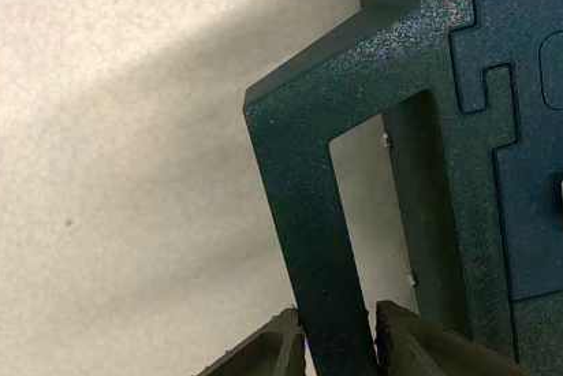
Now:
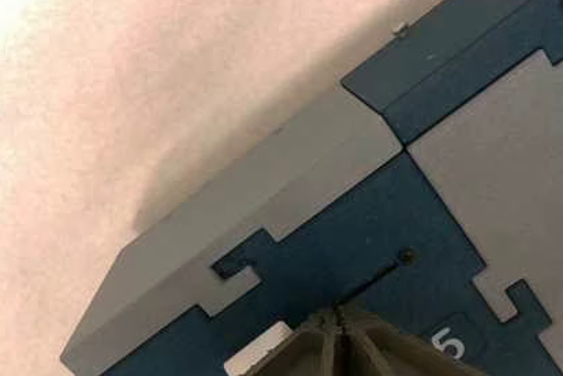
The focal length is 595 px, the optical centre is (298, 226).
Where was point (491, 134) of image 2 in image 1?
out of view
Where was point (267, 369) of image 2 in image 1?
on the gripper
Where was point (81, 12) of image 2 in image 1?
out of view
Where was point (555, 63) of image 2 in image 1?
out of view
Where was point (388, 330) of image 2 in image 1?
on the gripper
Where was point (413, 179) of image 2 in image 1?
out of view
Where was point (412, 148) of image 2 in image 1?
out of view
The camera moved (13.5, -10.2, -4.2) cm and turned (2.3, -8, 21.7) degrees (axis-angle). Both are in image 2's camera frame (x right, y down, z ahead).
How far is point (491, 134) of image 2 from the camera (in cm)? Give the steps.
Match in image 1: out of view, so can't triangulate
Depth: about 13.8 cm
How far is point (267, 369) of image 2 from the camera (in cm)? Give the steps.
Match in image 1: it moves with the camera, so can't triangulate
Depth: about 10.0 cm
